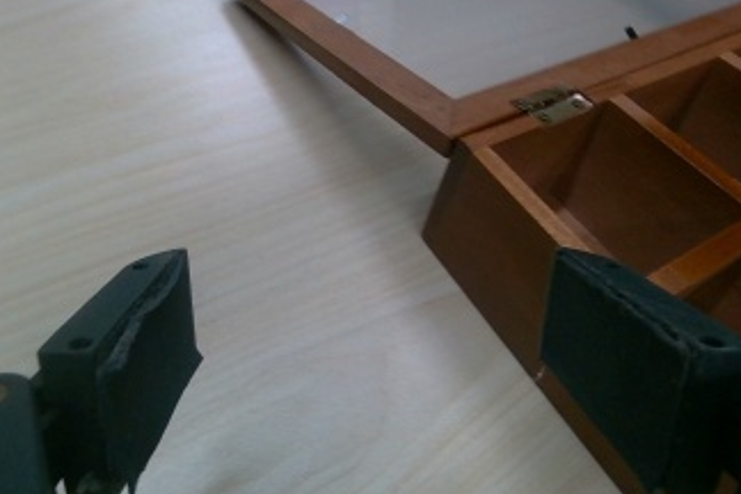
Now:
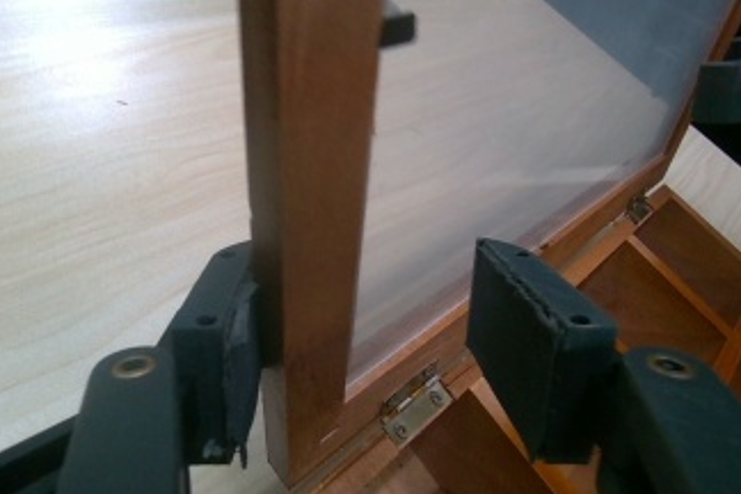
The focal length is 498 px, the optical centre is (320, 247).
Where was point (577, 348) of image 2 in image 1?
on the gripper
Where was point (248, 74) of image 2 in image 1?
moved
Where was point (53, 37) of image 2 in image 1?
out of view
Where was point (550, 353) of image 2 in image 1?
on the gripper
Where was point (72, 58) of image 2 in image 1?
out of view
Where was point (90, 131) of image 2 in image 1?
hidden
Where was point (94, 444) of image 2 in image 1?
on the gripper
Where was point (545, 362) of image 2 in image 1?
on the gripper
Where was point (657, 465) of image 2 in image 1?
on the gripper
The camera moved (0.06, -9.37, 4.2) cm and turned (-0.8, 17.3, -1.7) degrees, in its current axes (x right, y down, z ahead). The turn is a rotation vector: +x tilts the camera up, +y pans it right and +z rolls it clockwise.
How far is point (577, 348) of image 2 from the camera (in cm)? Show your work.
Same point in image 1: it moves with the camera, so can't triangulate
Estimated depth: about 6.9 cm
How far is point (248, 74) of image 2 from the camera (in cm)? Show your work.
Same point in image 1: it moved, so can't triangulate
Estimated depth: about 6.9 cm
